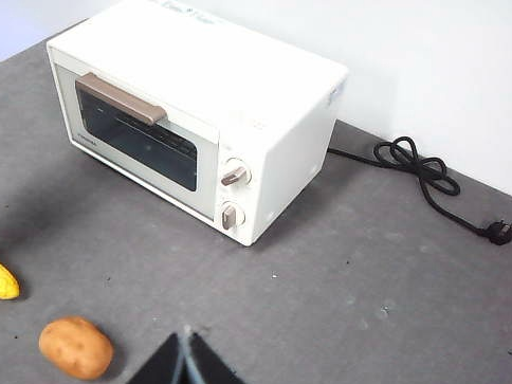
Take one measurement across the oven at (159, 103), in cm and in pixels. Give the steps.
Physical size ≈ 42.6 cm
Opposite edges: (50, 61), (321, 166)
Apparent size = √((321 - 50)² + (166 - 61)²) = 291 px
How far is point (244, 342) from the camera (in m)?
0.608
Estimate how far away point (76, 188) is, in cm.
77.1
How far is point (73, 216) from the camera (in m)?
0.735
